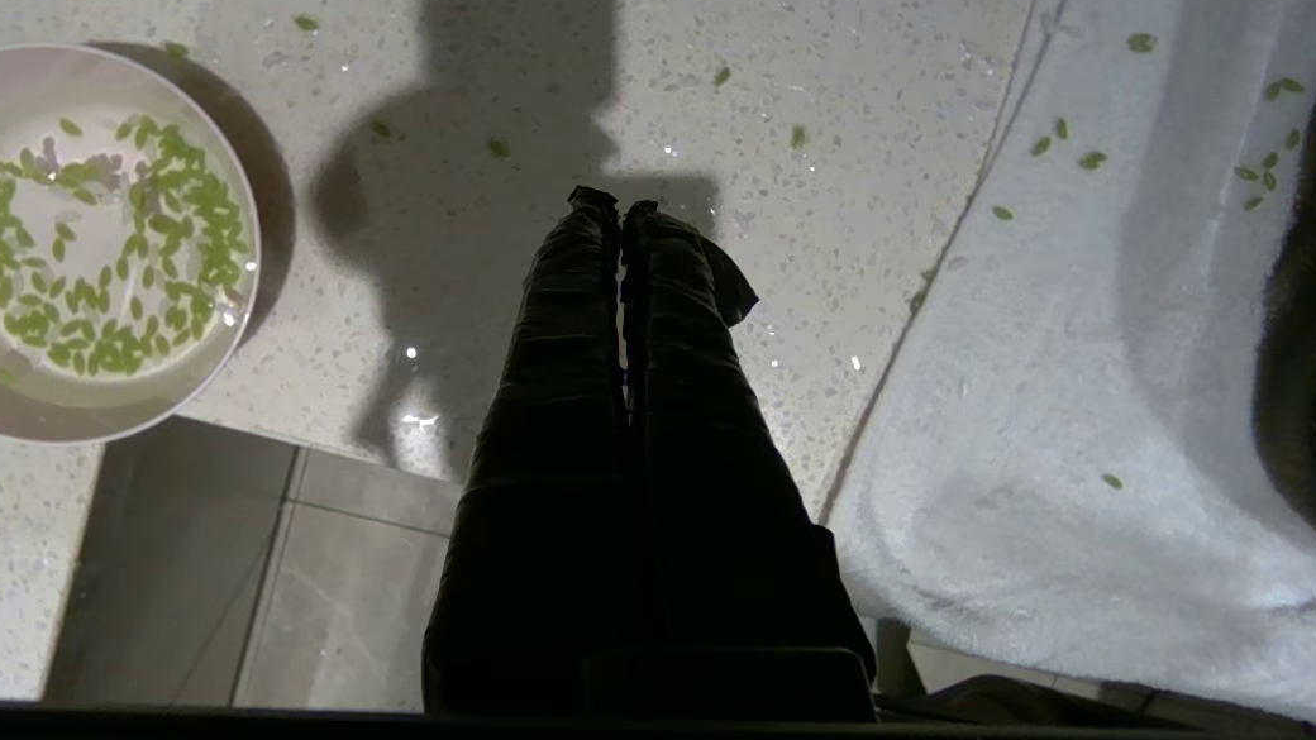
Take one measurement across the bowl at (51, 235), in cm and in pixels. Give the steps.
True size ≈ 12.9 cm
Opposite edges: (51, 46), (51, 442)
Size in pixels = 442 − 46 = 396 px
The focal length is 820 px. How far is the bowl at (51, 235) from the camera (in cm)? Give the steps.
Depth = focal length × true size ÷ size in pixels = 820 × 12.9 ÷ 396 = 26.7 cm
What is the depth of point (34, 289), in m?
0.287
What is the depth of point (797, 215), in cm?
33.1
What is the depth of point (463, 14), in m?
0.313
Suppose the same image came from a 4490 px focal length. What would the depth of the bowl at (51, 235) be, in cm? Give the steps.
Depth = focal length × true size ÷ size in pixels = 4490 × 12.9 ÷ 396 = 146.3 cm
